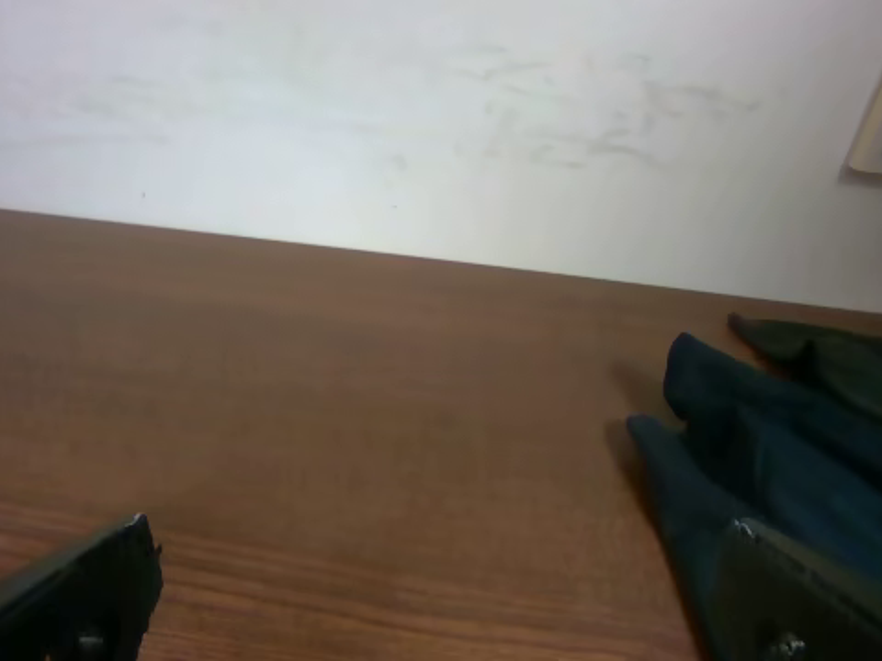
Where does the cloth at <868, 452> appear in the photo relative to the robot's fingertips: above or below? above
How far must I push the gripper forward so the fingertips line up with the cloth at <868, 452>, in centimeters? 19.5
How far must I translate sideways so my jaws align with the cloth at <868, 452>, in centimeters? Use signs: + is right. 23.4
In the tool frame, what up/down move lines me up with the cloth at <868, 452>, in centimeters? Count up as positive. -12.4
